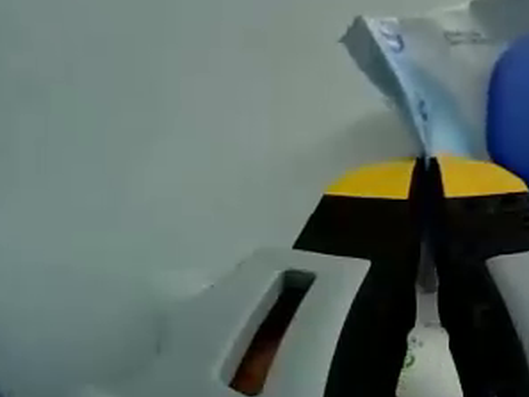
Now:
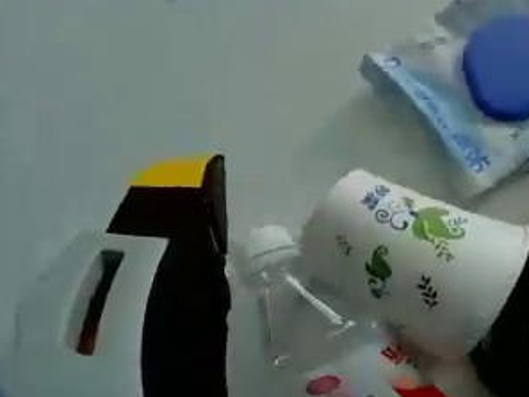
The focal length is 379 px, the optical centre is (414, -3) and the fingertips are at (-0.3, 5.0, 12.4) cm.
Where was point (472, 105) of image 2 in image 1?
[482, 148]
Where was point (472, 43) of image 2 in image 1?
[512, 54]
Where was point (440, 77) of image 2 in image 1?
[453, 92]
